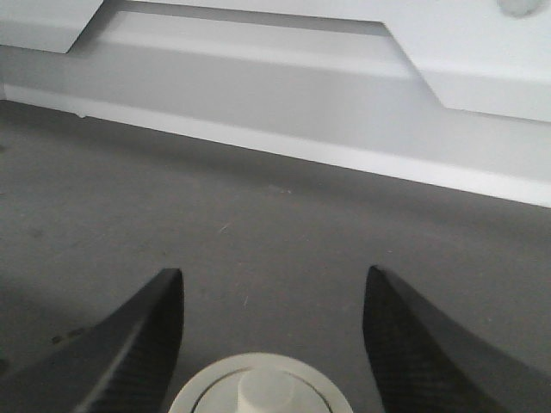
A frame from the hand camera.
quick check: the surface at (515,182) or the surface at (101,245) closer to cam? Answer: The surface at (101,245).
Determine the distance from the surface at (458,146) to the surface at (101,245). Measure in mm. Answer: ~521mm.
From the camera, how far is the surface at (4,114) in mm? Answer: ~901mm.
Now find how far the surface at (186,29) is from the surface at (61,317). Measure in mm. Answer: ~574mm.
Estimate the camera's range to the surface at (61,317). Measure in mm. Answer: ~347mm.
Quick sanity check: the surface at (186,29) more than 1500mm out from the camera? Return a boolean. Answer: False
